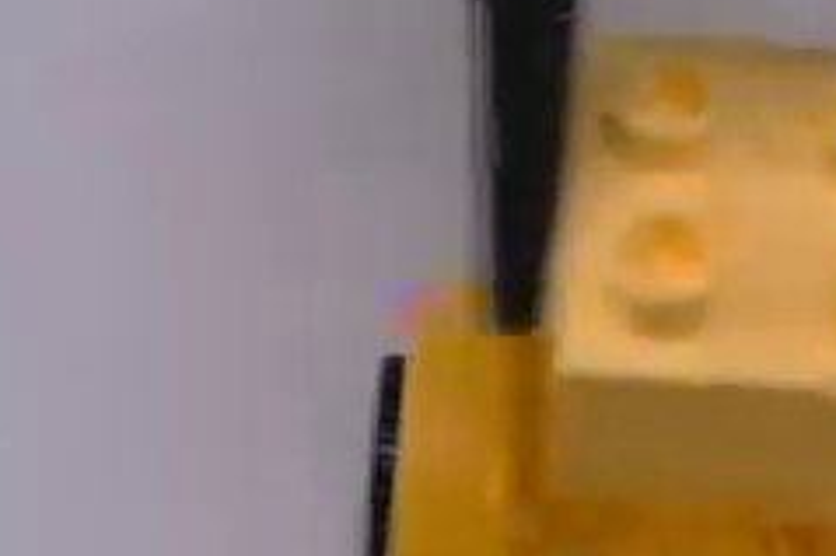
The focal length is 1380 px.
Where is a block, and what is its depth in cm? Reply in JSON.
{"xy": [771, 291], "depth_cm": 10.6}
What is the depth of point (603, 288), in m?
0.10
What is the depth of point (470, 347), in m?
0.14
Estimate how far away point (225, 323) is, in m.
0.18
